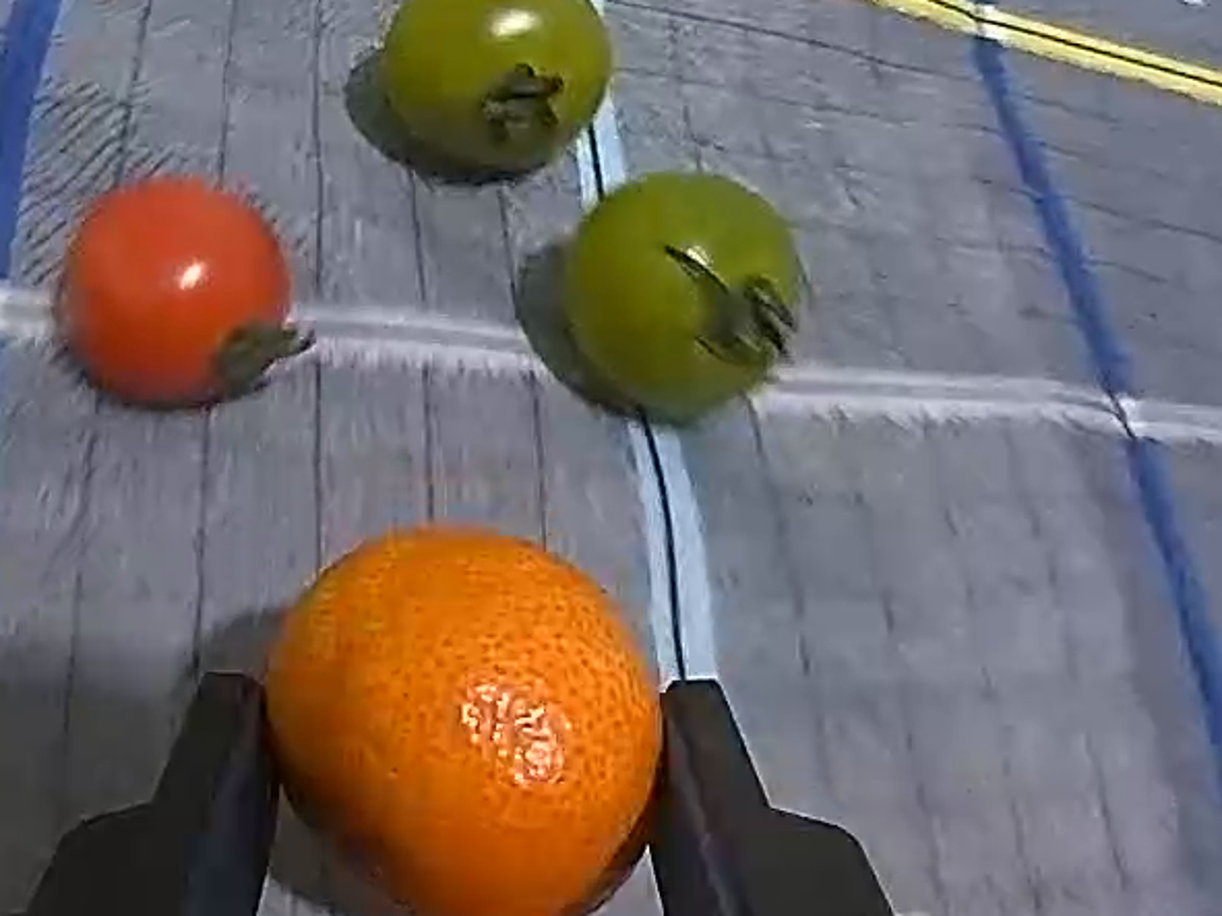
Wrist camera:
Could you figure out which of the red tomato seen at <178, 273> and the orange fruit seen at <453, 683> is farther away? Use a full sentence. Answer: For the red tomato seen at <178, 273> versus the orange fruit seen at <453, 683>, the deeper object is the red tomato.
Measure how far the red tomato seen at <178, 273> and the orange fruit seen at <453, 683> are from each other. Use millimetres. Roughly is fine. Use a full sentence. Answer: Measured in 3D, the distance from the red tomato seen at <178, 273> to the orange fruit seen at <453, 683> is 79 mm.
How wide should I open the fingers to get around the red tomato seen at <178, 273>? Use millimetres. Roughly is fine. Use a full sentence. Answer: The estimated width of the red tomato seen at <178, 273> is 32 mm.
